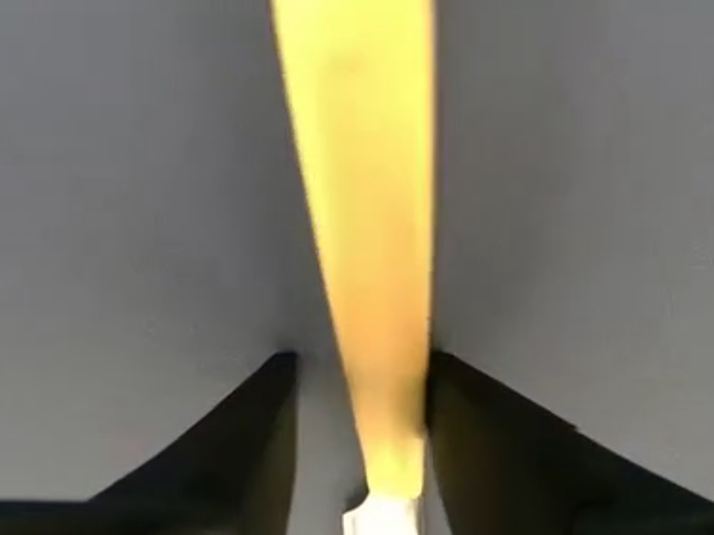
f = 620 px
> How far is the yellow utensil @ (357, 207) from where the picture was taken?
Roughly 0.078 m.
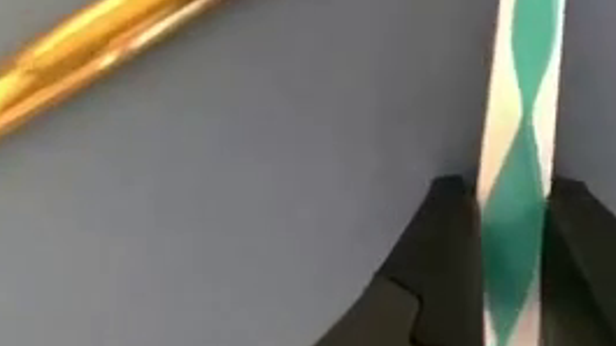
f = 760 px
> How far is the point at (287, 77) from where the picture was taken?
Roughly 0.113 m.
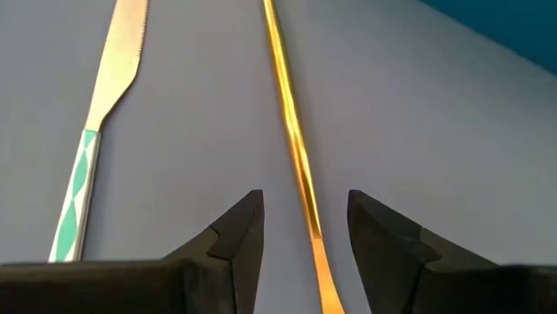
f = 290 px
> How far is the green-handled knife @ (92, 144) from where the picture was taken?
Roughly 0.155 m.
